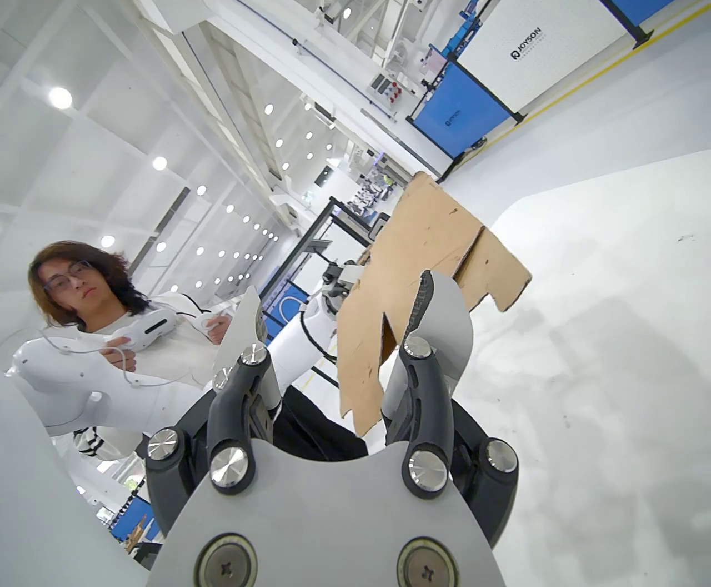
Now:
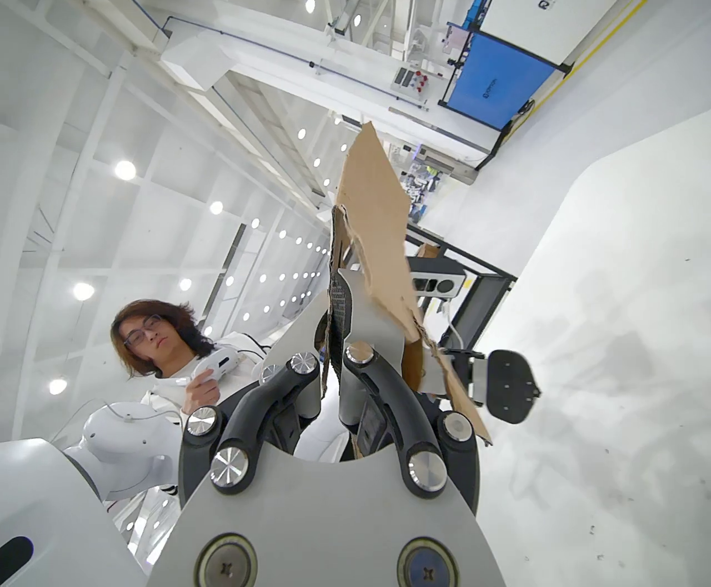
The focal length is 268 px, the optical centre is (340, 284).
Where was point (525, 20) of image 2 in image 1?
[498, 64]
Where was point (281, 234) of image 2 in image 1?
[228, 208]
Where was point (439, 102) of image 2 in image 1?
[407, 117]
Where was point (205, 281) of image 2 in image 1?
[131, 242]
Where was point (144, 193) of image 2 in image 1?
[77, 128]
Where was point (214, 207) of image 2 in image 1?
[156, 161]
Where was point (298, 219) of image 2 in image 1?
[248, 196]
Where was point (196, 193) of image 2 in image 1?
[138, 141]
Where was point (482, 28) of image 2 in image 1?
[459, 59]
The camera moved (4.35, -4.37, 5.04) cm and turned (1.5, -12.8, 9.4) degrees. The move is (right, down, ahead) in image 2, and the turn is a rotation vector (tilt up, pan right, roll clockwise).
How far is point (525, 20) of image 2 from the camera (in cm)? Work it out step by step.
Match in image 1: (498, 64)
Lens distortion: too large to triangulate
Estimated depth: about 223.6 cm
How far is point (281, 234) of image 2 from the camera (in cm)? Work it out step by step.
Match in image 1: (228, 208)
Lens distortion: small
With the camera's turn undone = (228, 208) rotated by (-1.5, 12.8, -9.4) degrees = (284, 234)
Parallax in x = 284 - 281 = 3 px, too small to triangulate
Estimated depth: about 574.7 cm
